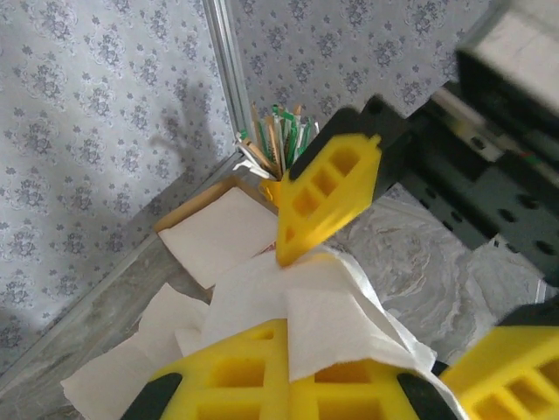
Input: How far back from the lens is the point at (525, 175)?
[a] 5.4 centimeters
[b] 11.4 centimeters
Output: b
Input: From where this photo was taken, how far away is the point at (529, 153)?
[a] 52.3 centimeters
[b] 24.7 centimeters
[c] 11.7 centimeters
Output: c
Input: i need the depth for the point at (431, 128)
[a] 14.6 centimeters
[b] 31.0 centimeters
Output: a
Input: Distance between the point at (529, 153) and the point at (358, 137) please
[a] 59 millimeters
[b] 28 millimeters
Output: a
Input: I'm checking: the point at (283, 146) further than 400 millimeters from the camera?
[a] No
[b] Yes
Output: b
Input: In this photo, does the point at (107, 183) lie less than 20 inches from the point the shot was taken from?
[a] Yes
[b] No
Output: b
